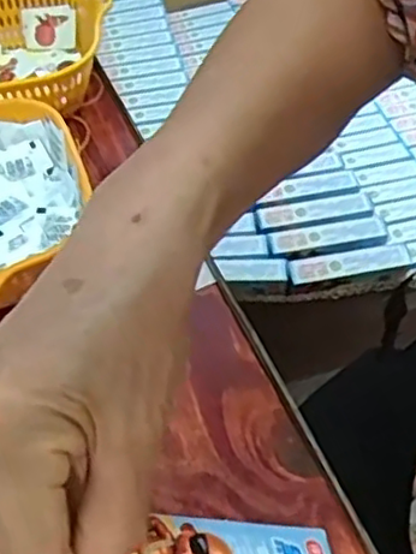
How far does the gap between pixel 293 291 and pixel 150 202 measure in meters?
0.334

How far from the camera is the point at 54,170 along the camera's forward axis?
0.452 m

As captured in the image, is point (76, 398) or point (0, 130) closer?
point (76, 398)

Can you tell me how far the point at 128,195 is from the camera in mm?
256

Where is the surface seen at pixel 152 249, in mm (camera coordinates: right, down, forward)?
(-18, -9, 240)

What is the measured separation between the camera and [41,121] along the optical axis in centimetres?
45.1

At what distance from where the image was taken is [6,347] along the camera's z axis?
223 mm

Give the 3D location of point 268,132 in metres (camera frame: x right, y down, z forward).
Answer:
(0.024, -0.056, 0.290)

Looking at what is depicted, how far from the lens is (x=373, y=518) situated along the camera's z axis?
0.507 metres

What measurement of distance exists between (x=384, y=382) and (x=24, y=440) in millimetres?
359

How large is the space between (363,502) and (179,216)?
33.1 cm

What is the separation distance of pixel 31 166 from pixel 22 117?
3.3 cm

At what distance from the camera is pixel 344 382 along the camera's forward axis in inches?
20.70

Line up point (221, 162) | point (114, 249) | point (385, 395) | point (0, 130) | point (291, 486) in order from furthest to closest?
point (385, 395)
point (0, 130)
point (291, 486)
point (221, 162)
point (114, 249)

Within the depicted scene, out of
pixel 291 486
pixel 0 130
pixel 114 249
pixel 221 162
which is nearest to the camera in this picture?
pixel 114 249

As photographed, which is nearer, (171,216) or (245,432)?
(171,216)

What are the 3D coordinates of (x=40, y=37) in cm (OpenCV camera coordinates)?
(-13.2, -18.9, 57.1)

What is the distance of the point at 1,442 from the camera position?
0.672 feet

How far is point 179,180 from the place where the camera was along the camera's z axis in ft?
0.827

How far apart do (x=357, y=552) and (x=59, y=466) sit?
193 millimetres

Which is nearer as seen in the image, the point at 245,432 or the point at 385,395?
the point at 245,432

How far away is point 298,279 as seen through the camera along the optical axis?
0.572m

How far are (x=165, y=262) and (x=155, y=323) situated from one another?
20 millimetres
